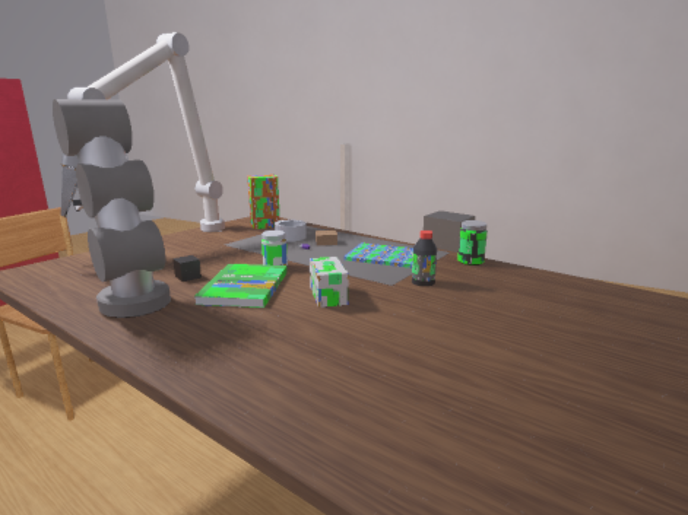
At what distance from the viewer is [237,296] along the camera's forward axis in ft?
3.37

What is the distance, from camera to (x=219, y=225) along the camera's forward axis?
5.402ft

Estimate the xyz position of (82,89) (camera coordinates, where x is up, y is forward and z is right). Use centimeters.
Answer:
(42.5, 123.5, -66.4)

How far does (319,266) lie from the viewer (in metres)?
1.06

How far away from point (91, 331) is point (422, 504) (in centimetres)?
71.5

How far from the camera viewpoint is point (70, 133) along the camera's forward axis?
93.5 centimetres

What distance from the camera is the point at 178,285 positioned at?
3.791 ft

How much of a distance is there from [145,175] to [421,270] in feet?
2.12

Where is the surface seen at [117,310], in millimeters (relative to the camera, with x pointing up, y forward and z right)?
(-108, 966, -459)

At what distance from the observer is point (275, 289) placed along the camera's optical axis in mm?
1118

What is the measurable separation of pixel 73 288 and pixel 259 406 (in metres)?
0.71

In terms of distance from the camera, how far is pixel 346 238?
1.56m

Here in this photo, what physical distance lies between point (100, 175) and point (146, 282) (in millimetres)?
230

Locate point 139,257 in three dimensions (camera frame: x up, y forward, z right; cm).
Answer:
(-0.1, 96.9, -41.4)

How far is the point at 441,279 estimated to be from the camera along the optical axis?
1191mm

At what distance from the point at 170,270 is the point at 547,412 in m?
0.98

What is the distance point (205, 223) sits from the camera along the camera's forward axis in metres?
1.63
